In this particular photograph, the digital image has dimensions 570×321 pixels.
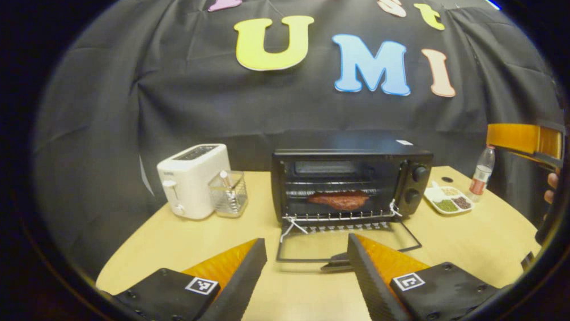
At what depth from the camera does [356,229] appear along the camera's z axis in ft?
1.21

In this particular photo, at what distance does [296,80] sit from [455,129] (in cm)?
91.1

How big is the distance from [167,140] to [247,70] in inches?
21.33

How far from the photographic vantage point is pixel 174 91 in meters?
0.67

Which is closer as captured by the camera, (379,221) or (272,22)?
(379,221)

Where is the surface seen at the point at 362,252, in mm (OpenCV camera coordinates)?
(54, 76, 107)

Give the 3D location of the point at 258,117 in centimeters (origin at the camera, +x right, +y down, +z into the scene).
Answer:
(-11.3, -20.1, 72.0)

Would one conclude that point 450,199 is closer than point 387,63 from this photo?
Yes

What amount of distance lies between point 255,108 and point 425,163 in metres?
0.64

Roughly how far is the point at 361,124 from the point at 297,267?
0.66 meters

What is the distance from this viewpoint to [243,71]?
64.9 cm

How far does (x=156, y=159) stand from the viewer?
0.80 meters

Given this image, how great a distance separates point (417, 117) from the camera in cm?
66.3

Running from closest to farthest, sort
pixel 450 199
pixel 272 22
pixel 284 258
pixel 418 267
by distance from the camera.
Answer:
pixel 418 267, pixel 284 258, pixel 450 199, pixel 272 22

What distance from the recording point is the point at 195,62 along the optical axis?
0.63 meters

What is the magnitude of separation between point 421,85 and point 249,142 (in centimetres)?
86.8

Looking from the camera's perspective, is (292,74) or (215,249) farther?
(292,74)

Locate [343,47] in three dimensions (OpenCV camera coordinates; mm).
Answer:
(235, -538, 595)

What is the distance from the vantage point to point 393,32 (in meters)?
0.53

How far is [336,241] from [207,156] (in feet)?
1.34

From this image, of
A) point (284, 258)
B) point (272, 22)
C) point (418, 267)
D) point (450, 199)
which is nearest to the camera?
point (418, 267)

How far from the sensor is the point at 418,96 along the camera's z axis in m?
0.63

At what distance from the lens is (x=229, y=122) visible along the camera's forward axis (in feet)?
2.40
